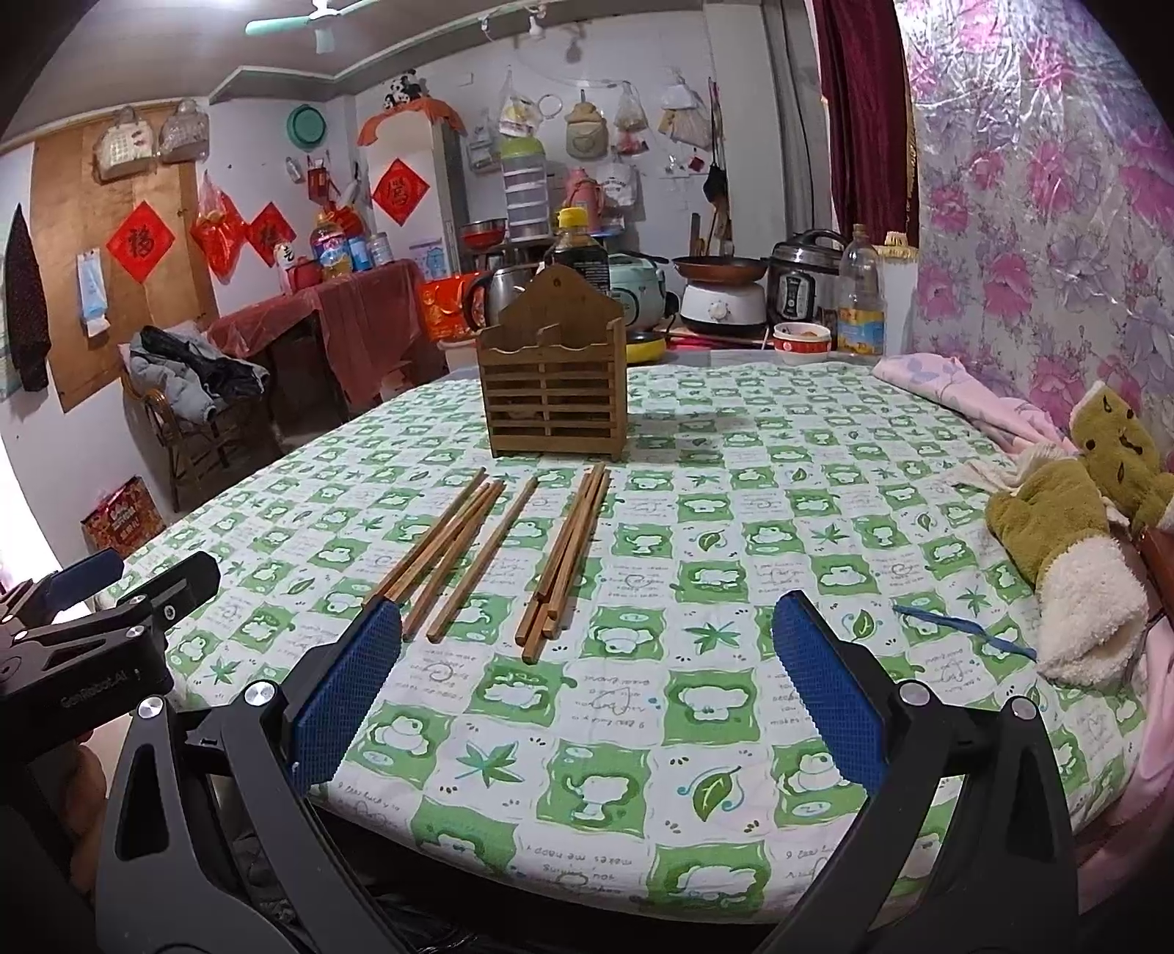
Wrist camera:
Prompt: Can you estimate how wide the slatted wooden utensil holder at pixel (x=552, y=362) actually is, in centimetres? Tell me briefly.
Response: Somewhere near 15.1 centimeters.

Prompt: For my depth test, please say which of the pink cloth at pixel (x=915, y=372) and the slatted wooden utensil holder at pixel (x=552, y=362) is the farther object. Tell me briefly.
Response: The pink cloth, it's more distant.

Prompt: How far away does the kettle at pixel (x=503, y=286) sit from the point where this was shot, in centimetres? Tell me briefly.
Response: Around 121.9 centimeters.

